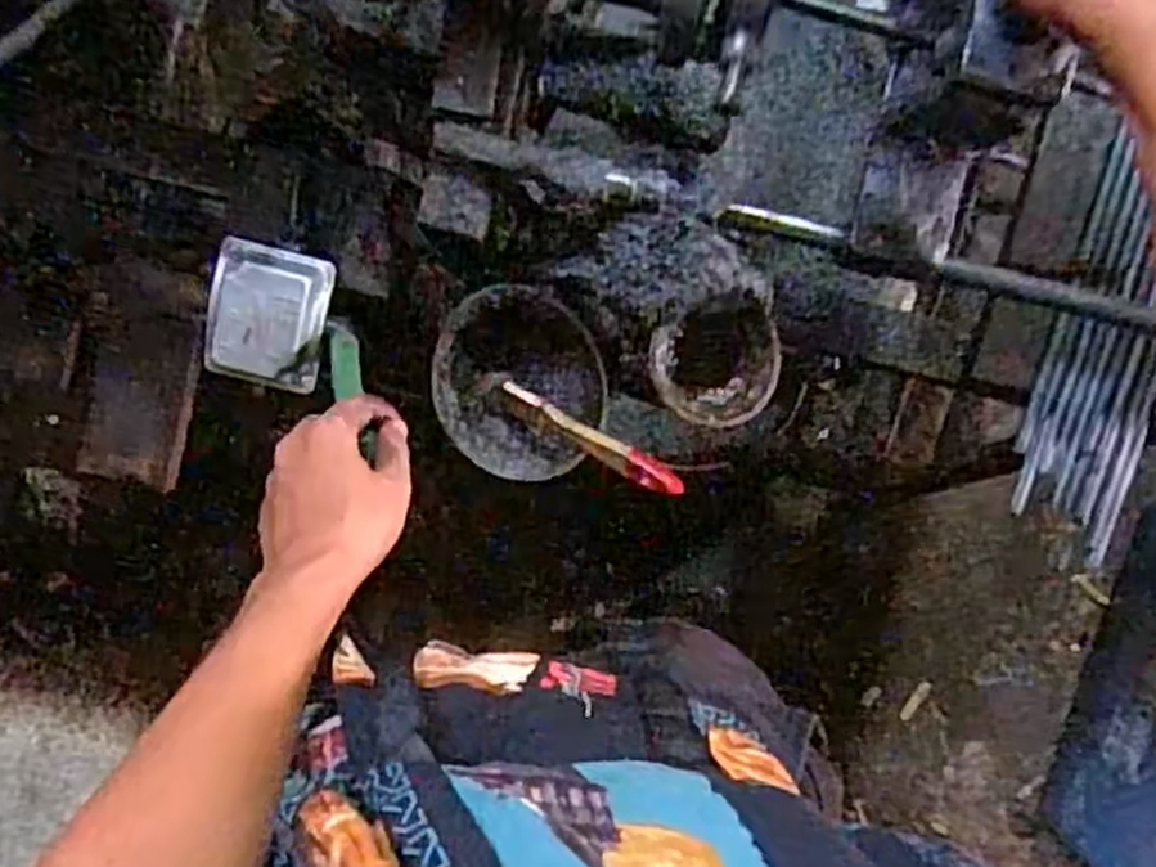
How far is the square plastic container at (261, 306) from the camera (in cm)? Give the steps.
Opposite edges: (285, 249), (252, 382)
Physical size ≈ 8.8 cm
Apparent size = sqrt((285 - 252)^2 + (382 - 249)^2) = 137 px
Focal length ≈ 1020 px
Depth = focal length * physical size / apparent size = 1020 * 8.8 / 137 = 65.5 cm
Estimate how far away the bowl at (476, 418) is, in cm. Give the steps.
Opposite edges: (521, 284), (521, 483)
Physical size ≈ 13.4 cm
Apparent size = 483 - 284 = 199 px
Depth = focal length * physical size / apparent size = 1020 * 13.4 / 199 = 68.7 cm
